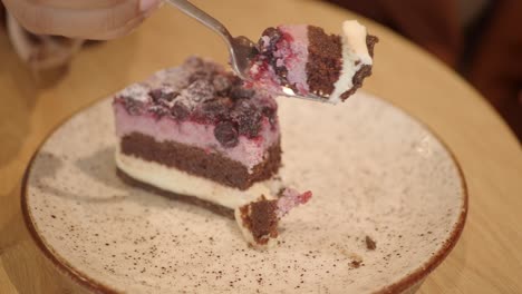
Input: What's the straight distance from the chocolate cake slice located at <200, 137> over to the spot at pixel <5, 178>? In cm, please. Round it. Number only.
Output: 10
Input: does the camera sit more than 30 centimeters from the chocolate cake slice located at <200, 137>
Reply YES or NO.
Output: YES
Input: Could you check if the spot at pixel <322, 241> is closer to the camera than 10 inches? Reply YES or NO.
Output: NO
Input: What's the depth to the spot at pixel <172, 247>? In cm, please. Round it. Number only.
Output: 42
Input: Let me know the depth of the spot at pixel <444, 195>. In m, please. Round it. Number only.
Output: 0.43
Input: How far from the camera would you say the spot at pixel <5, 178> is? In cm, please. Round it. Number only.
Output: 46
